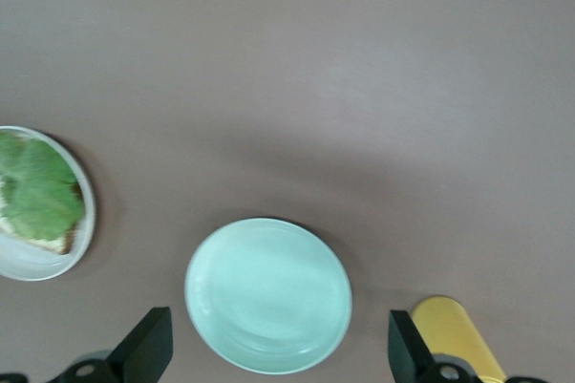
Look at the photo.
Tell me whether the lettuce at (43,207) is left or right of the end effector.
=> left
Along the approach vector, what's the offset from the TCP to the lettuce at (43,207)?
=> 29.7 cm
